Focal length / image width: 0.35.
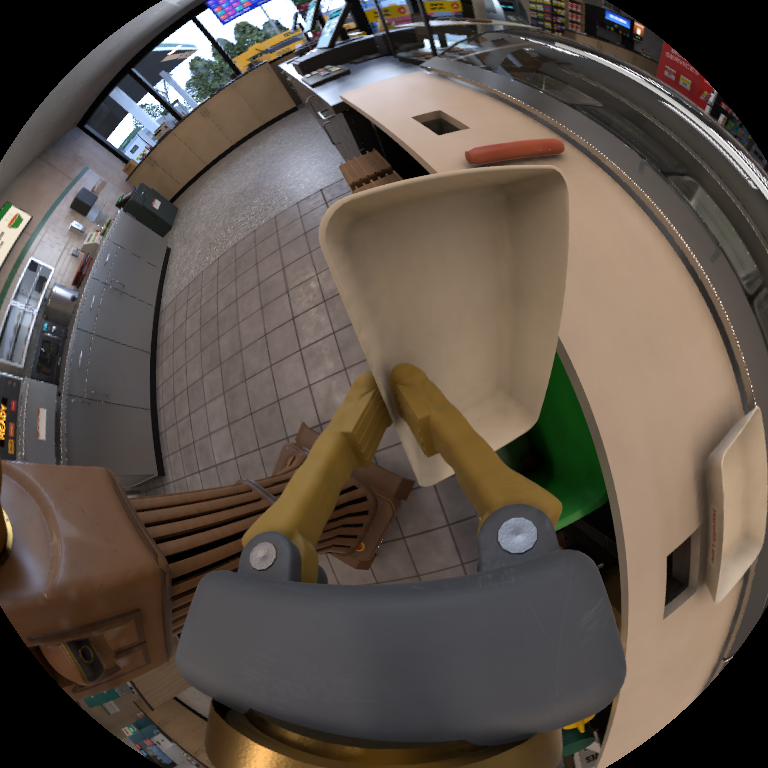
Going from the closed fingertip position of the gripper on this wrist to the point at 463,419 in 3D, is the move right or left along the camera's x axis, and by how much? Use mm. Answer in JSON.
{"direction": "right", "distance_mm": 23}

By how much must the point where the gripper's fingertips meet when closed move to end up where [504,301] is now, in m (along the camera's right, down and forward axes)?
(0.070, -0.054, 0.013)

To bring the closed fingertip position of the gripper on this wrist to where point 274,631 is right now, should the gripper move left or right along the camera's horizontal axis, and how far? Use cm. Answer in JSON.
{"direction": "left", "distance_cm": 2.3}

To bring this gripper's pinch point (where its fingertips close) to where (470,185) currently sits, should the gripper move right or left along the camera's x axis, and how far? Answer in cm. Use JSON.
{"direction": "right", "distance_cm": 3.2}

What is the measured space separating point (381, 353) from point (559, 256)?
103 mm

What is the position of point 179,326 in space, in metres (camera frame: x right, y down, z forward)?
(-1.715, -0.482, 1.748)

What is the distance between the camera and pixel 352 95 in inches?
14.42

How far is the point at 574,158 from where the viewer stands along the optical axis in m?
0.199

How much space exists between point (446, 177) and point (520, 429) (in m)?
0.192

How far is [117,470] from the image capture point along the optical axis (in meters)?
1.081

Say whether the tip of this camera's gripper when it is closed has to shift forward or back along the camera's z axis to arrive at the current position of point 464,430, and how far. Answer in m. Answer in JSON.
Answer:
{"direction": "back", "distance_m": 0.051}

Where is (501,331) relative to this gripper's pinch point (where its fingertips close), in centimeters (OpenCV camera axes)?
(7.5, -3.8, 2.9)

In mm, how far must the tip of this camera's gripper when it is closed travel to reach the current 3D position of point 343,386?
1105

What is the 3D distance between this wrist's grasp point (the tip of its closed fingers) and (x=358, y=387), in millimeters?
22

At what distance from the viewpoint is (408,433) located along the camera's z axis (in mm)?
165

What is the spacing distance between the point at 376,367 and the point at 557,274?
10.5 cm

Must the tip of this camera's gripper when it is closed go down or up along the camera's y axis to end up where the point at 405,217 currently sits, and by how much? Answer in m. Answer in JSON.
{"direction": "up", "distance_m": 0.076}

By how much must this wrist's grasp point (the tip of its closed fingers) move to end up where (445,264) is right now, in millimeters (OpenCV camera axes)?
(27, -63, -13)

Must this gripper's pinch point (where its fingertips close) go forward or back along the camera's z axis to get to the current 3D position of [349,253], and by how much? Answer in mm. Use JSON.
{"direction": "back", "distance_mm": 36}

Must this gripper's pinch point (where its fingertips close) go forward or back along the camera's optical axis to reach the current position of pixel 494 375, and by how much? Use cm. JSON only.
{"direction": "forward", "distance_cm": 5.7}
